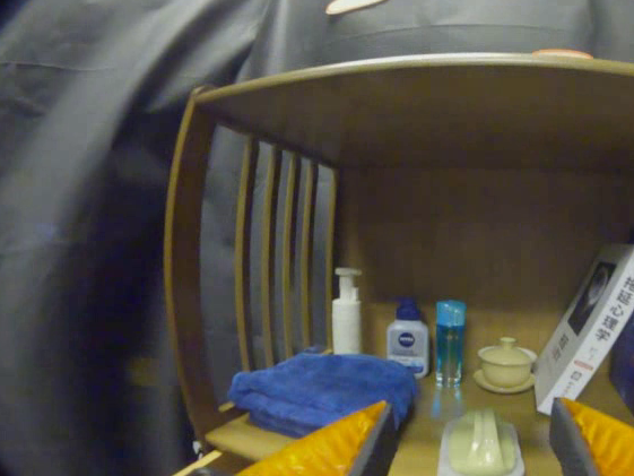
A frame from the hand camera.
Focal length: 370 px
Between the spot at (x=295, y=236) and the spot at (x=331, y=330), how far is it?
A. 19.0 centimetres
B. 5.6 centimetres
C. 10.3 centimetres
A
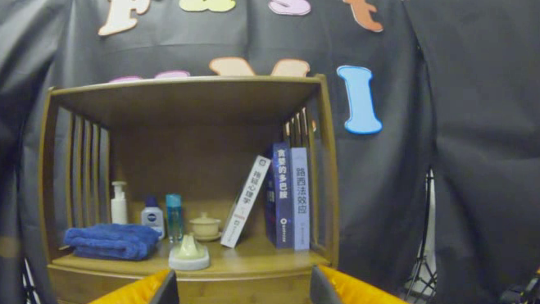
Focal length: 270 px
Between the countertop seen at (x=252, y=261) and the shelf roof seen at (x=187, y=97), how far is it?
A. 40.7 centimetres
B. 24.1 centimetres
A
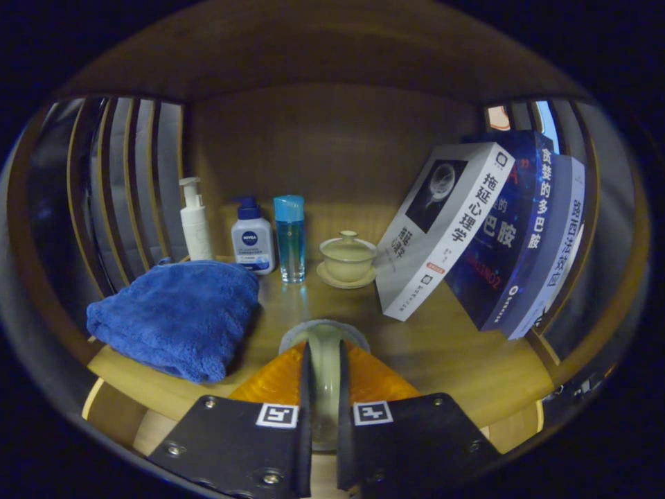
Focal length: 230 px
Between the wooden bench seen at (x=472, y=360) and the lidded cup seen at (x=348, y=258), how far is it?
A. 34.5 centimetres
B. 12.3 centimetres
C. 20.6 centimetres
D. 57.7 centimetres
C
